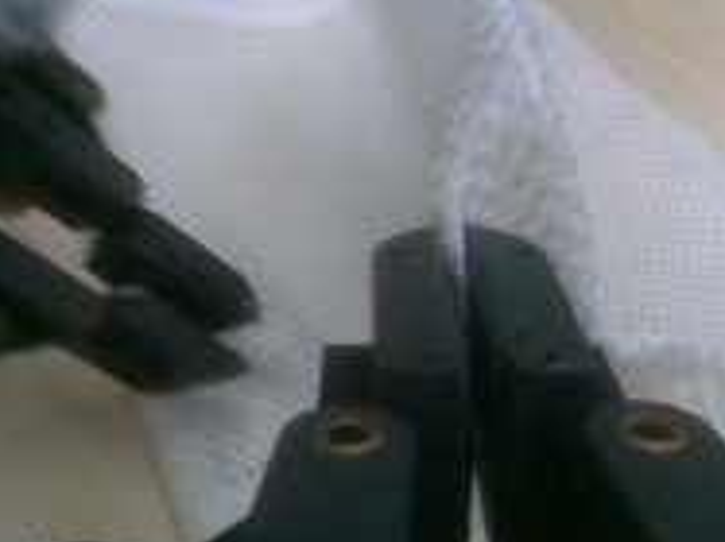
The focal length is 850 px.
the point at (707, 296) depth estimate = 25.1 cm
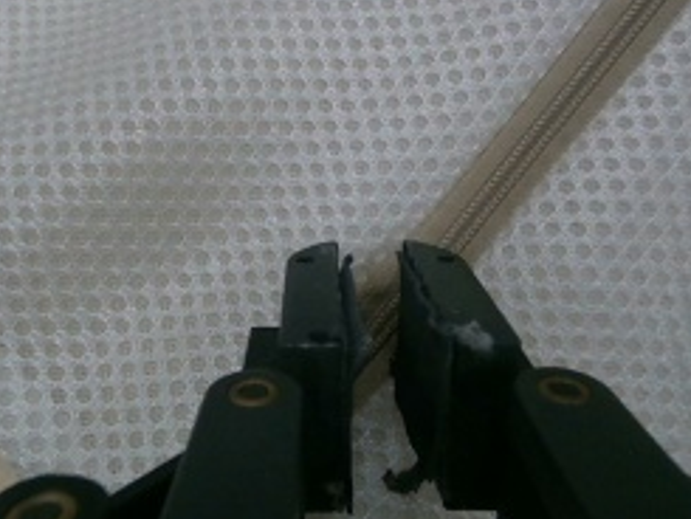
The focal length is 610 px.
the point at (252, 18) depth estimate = 12.6 cm
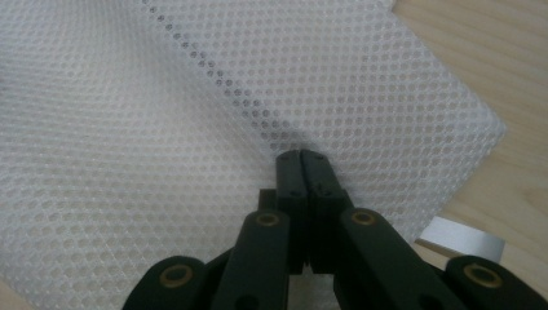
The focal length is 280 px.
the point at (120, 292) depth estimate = 8.9 cm
